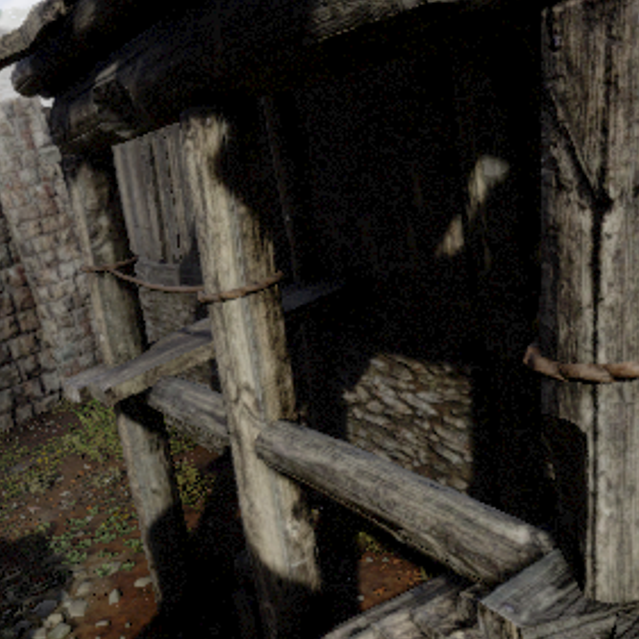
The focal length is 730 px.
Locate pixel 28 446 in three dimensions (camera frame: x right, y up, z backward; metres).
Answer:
(-5.42, -2.38, -12.72)

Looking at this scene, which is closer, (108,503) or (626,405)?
(626,405)

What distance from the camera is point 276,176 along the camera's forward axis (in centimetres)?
730

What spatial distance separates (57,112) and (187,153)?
211 cm

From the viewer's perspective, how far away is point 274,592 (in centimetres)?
454

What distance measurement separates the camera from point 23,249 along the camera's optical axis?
1388 cm

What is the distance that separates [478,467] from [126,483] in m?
5.84

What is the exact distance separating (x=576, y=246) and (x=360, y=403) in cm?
511

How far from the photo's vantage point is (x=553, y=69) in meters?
2.28

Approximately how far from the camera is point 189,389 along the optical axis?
5.12m

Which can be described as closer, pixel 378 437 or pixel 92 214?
pixel 92 214

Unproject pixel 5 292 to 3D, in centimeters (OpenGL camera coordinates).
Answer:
(-636, 56, -1389)

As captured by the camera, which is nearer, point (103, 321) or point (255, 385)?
point (255, 385)

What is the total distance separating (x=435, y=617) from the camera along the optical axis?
3163 millimetres

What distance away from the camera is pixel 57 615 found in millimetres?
7110

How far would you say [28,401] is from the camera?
14329mm

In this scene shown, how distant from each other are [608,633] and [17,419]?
45.2 ft

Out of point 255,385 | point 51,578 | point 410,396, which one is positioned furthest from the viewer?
point 51,578

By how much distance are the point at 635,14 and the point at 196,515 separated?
7.81 meters

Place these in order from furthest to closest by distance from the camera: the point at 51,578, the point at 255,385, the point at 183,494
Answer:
the point at 183,494 > the point at 51,578 > the point at 255,385

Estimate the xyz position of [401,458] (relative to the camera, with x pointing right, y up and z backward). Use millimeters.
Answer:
(710, -1304, -6989)

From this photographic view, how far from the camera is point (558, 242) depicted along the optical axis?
2342 mm

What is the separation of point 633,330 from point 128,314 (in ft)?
14.9
